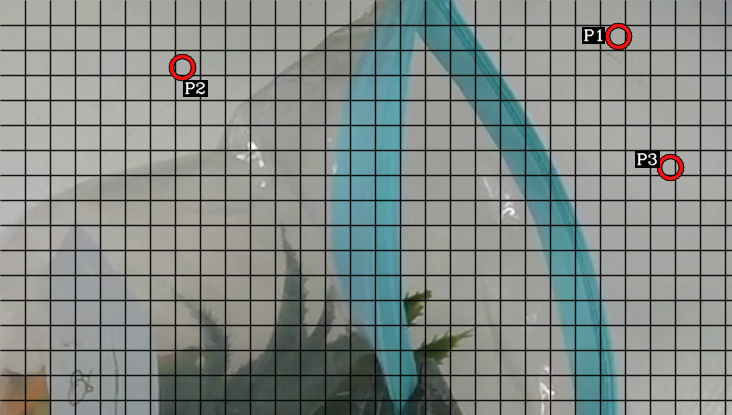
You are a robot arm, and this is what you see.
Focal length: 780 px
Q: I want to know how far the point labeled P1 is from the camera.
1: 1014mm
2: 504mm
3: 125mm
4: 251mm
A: 2: 504mm
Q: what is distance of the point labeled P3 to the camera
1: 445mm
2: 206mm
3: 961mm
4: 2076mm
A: 1: 445mm
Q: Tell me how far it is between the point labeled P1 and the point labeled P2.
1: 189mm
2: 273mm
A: 2: 273mm
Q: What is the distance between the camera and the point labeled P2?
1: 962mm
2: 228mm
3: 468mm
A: 3: 468mm
